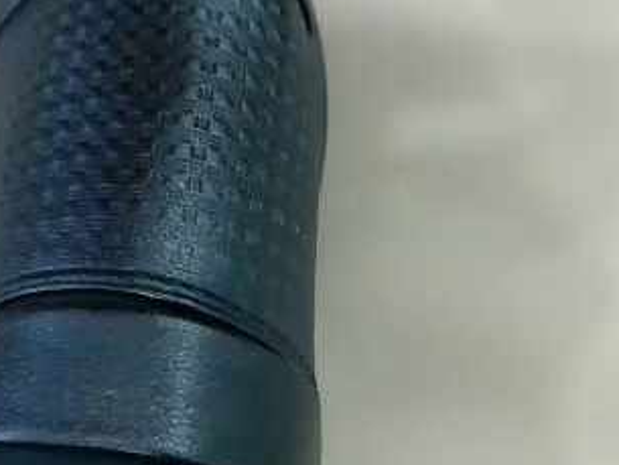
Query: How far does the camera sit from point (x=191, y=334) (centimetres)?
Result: Along the camera's viewing axis, point (x=191, y=334) is 10.7 cm out.
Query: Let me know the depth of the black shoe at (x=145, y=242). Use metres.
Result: The camera is separated from the black shoe at (x=145, y=242) by 0.111 m.
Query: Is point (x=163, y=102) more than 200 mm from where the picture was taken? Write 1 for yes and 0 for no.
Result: 0
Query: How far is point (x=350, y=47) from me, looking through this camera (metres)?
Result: In this image, the depth of point (x=350, y=47) is roughly 0.204 m.
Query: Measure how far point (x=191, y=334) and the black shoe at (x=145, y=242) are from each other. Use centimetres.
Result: The segment joining point (x=191, y=334) and the black shoe at (x=145, y=242) has a length of 1.6 cm.
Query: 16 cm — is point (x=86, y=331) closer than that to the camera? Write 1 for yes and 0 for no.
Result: 1
